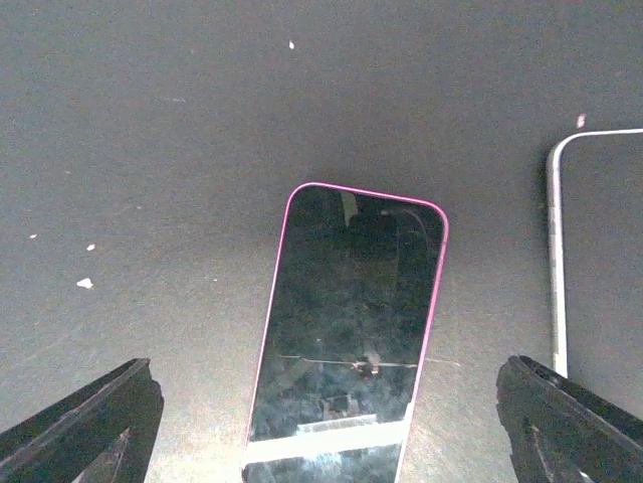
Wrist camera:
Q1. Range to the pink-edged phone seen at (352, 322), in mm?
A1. approx. 182 millimeters

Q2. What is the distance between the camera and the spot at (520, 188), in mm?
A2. approx. 176 millimeters

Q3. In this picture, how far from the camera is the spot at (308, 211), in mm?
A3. approx. 182 millimeters

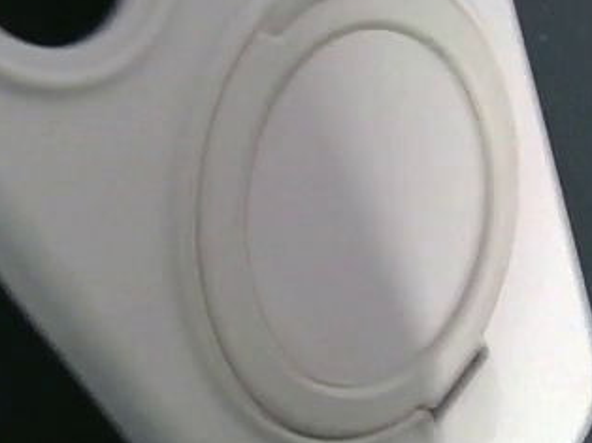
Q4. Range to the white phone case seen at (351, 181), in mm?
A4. approx. 89 millimeters

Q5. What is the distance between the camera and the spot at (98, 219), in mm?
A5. approx. 67 millimeters

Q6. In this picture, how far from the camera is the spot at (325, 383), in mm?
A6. approx. 90 millimeters

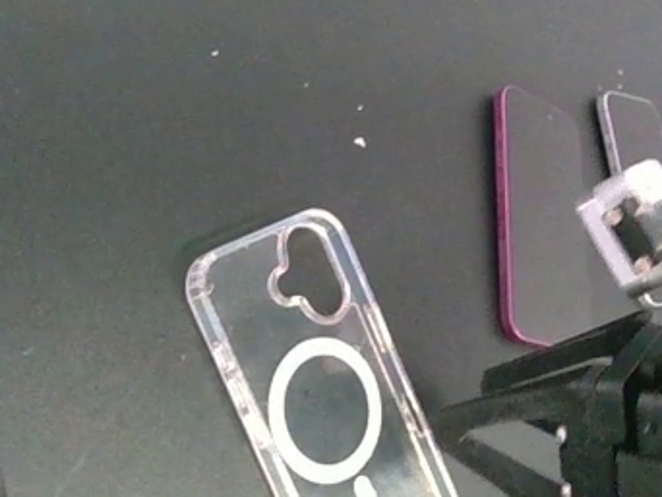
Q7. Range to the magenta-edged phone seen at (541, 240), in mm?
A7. approx. 424 millimeters

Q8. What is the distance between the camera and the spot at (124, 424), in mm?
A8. approx. 250 millimeters

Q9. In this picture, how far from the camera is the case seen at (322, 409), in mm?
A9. approx. 301 millimeters

